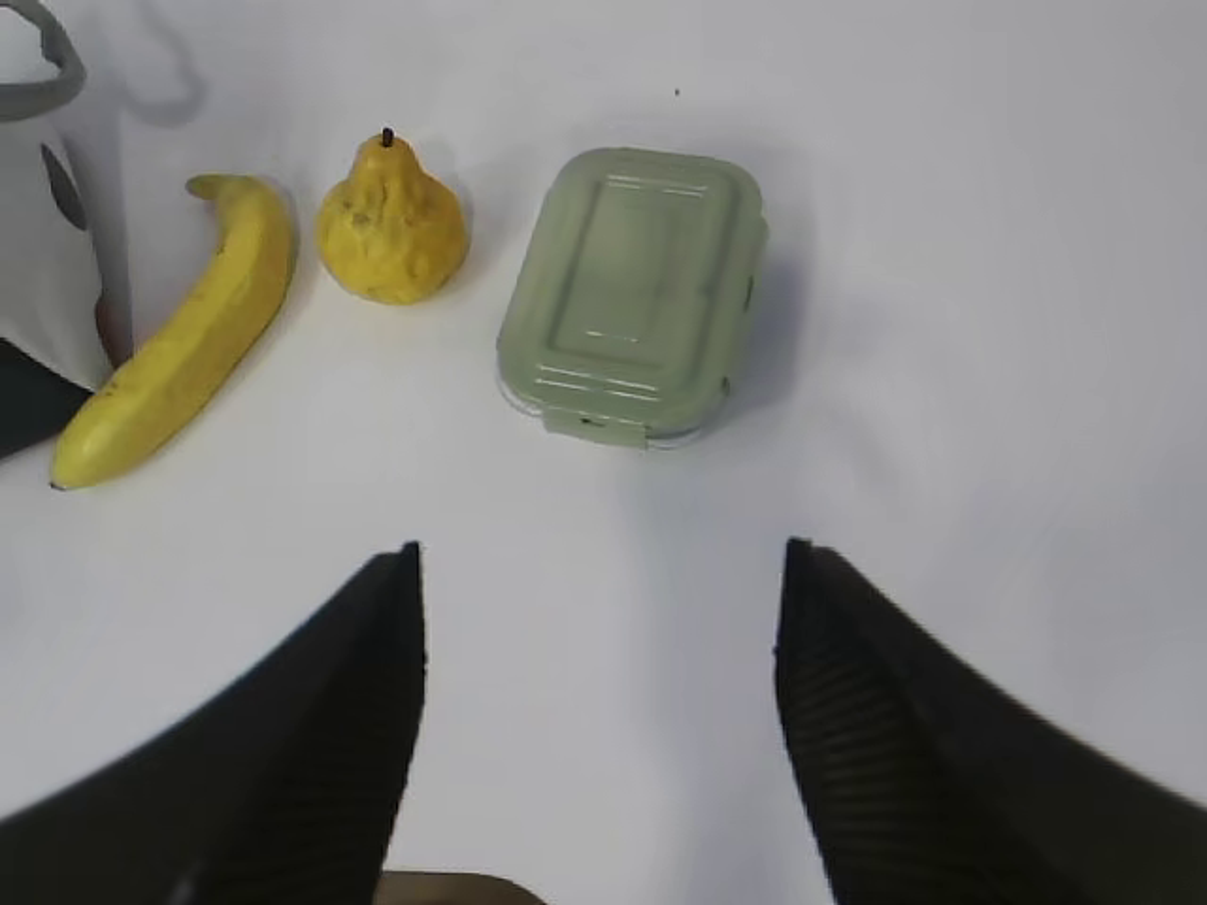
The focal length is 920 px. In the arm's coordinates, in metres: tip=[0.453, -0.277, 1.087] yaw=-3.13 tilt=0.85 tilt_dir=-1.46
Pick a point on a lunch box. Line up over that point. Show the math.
Lunch box: at (632, 291)
Going straight down, the gripper lands at: (664, 758)
Gap right in the picture ≈ -0.004 m
Gap up in the picture ≈ 0.190 m
Picture right, in the arm's axes = (cos(yaw), sin(yaw)) = (cos(-3.13), sin(-3.13)) = (-1.000, -0.012)
Picture up, in the arm's axes = (-sin(yaw), cos(yaw)) = (0.012, -1.000)
Move = gap right × picture right + gap up × picture up = -0.004 × (-1.000, -0.012) + 0.190 × (0.012, -1.000) = (0.006, -0.190) m
Goal = tip + move = (0.453, -0.277) + (0.006, -0.190) = (0.459, -0.467) m
Distance to move = √(0.006² + (-0.190)²) = 0.190 m
Lined up already (within 0.02 m)? 0.190 ≥ 0.02, so no
